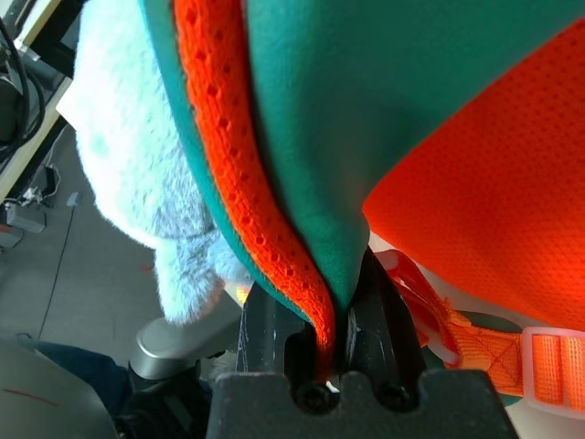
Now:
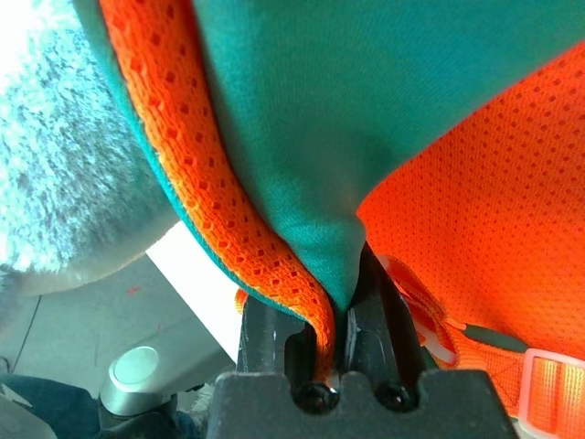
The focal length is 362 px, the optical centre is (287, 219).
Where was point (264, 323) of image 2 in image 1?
on the gripper
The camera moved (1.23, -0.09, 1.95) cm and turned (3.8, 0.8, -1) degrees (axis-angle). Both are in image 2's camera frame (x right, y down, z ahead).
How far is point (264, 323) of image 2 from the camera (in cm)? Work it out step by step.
Match in image 1: it moves with the camera, so can't triangulate
Depth ≈ 8.2 cm
